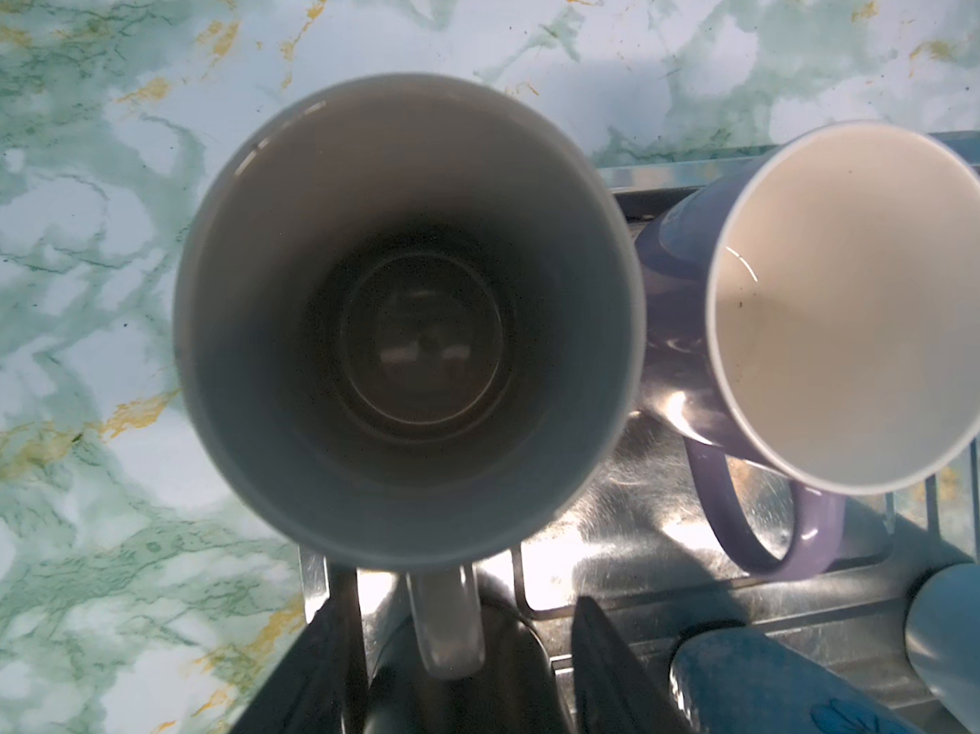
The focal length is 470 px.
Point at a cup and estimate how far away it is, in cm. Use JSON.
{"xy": [834, 279], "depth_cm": 16.4}
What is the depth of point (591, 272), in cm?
9.5
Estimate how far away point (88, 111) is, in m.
0.181
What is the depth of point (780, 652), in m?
0.184
